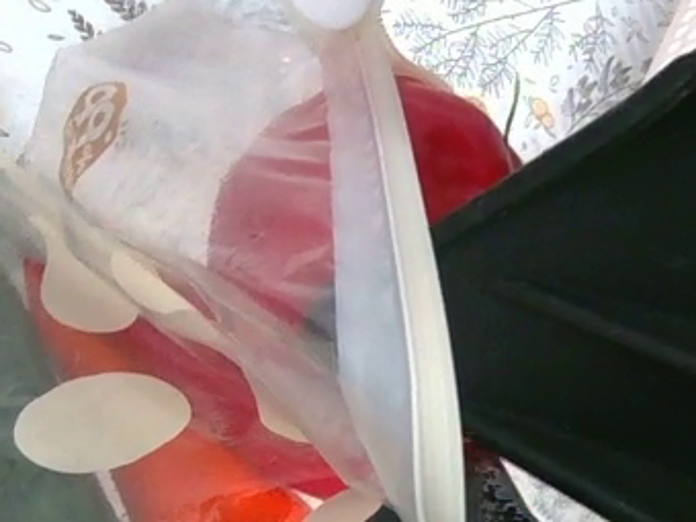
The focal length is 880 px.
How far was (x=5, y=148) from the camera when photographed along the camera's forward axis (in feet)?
1.010

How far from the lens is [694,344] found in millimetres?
107

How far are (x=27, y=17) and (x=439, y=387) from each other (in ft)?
0.860

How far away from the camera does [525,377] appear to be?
0.125 meters

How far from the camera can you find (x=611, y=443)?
0.118 meters

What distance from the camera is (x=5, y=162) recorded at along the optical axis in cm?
29.5

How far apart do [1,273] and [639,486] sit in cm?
22.1

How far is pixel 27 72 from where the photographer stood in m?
0.322

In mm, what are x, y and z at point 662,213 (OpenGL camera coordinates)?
(41, 6, -110)

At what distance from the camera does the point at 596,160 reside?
4.47 inches

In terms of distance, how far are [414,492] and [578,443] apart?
0.029 m

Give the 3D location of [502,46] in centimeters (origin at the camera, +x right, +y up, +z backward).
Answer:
(7.7, 10.5, -44.0)

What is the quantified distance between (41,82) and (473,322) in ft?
0.782

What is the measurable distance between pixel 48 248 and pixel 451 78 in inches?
8.35

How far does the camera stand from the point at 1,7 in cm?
32.5

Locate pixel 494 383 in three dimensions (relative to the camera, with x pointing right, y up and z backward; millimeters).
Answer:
(22, -18, -129)

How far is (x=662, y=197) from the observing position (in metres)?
0.110
